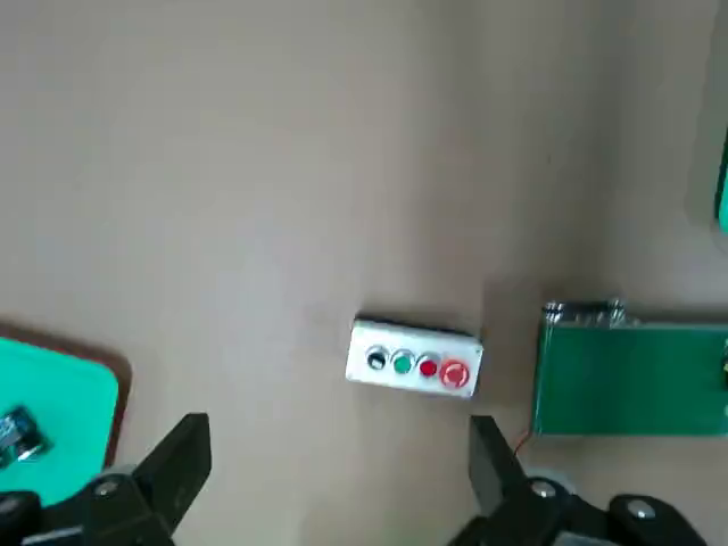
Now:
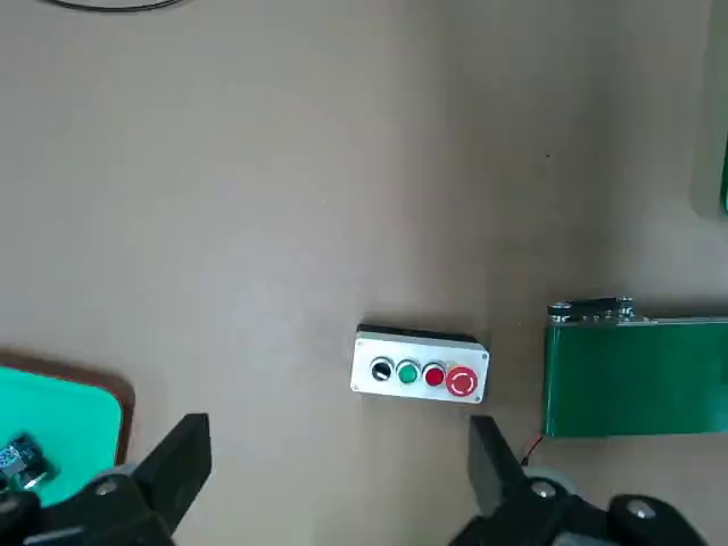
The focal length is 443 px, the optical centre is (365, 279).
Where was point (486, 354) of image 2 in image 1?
[479, 348]
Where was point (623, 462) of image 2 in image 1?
[609, 463]
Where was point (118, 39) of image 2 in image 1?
[134, 20]
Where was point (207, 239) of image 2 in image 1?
[211, 222]
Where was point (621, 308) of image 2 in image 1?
[613, 312]
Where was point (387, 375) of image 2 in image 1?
[381, 365]
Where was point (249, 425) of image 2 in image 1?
[243, 409]
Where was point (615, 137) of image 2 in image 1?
[617, 142]
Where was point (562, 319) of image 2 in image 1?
[555, 318]
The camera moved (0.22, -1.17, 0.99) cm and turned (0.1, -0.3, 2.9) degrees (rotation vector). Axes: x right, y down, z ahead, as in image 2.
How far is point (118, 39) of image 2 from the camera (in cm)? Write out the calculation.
Same point in image 1: (134, 20)
Lens distortion: small
Without the rotation = (134, 20) rotated by (-0.1, 0.3, -2.9) degrees = (124, 34)
Disparity in x = 124 − 118 = 6 px, too small to triangulate
Depth by eye ≈ 55.1 cm
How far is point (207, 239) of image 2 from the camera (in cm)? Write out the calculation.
Same point in image 1: (211, 222)
Lens distortion: small
Without the rotation = (211, 222) rotated by (-0.1, 0.3, -2.9) degrees = (211, 231)
Disparity in y = 231 − 239 = -8 px, too small to triangulate
Depth by eye ≈ 59.4 cm
